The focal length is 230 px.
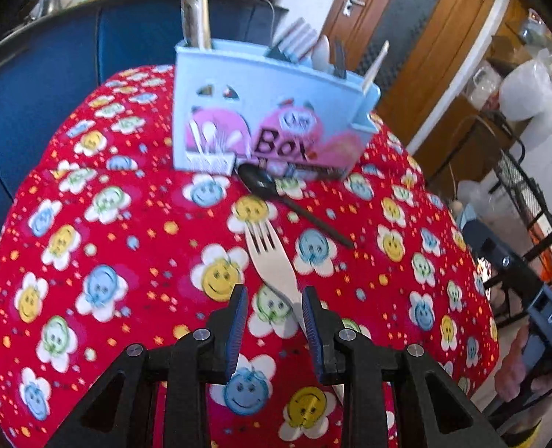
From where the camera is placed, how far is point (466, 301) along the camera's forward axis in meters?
0.19

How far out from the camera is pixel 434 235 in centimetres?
23.5

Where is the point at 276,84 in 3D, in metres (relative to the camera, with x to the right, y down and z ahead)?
(0.000, -0.099, 0.140)

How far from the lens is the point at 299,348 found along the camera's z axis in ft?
0.41

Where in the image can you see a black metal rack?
[520, 187]

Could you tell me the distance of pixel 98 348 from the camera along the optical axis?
0.09 m

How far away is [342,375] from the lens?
0.06 metres

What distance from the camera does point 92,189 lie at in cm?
15.0

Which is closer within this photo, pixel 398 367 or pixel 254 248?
pixel 398 367

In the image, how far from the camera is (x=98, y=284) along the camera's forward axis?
0.11m

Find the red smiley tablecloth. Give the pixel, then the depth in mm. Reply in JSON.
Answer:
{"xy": [135, 239], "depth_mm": 138}

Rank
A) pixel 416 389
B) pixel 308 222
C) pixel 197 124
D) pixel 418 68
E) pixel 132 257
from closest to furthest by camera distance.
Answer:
pixel 416 389 < pixel 132 257 < pixel 197 124 < pixel 308 222 < pixel 418 68

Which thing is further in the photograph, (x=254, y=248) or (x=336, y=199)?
(x=336, y=199)

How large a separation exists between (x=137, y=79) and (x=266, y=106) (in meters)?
0.32

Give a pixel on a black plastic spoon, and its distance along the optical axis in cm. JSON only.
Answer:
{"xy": [282, 198], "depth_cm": 19.0}

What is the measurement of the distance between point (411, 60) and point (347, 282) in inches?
60.01

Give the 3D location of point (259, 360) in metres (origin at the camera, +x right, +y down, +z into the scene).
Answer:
(-0.010, 0.081, 0.117)

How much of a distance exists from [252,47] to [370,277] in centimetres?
22.7

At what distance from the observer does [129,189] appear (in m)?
0.16

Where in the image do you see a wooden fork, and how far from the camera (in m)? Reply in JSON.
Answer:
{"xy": [271, 264], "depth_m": 0.156}

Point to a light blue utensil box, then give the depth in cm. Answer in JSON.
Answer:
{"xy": [267, 117], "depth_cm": 16.1}

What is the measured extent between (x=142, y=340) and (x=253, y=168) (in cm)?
15.5
